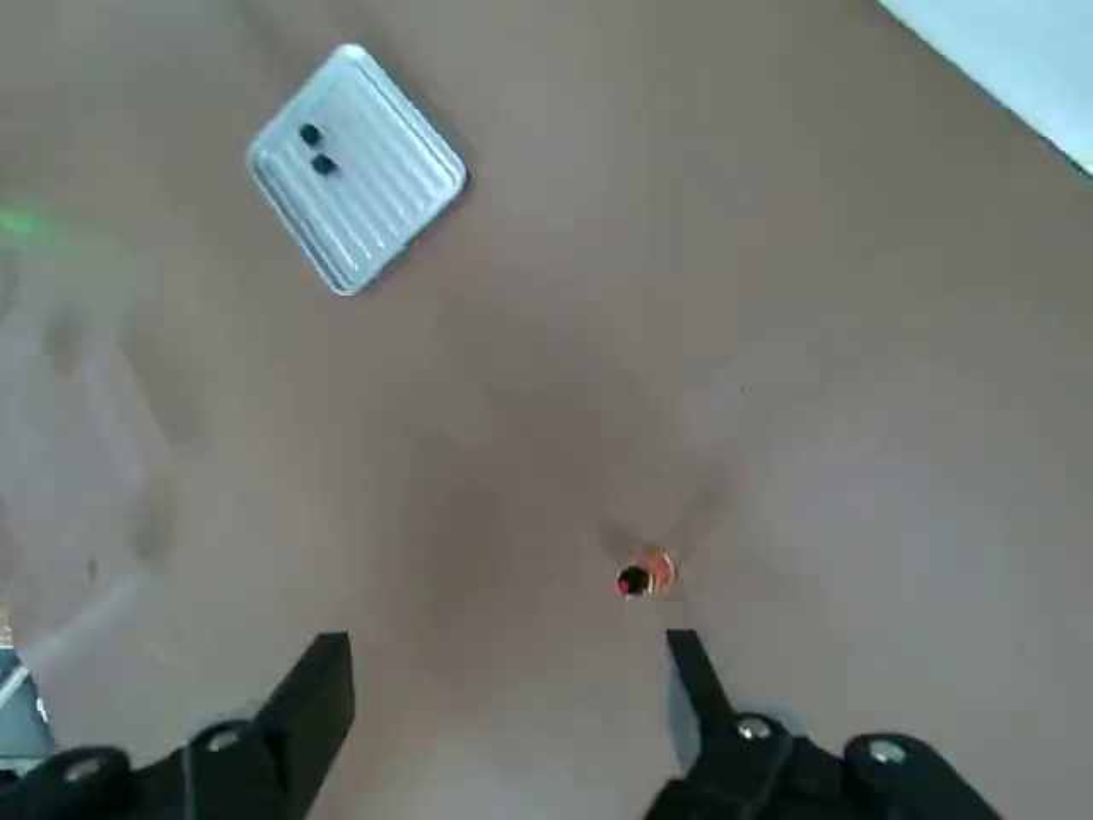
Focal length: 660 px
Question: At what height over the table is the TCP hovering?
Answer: roughly 44.6 cm

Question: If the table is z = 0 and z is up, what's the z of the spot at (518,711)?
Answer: roughly 0.0 cm

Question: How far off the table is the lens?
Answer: roughly 59.6 cm

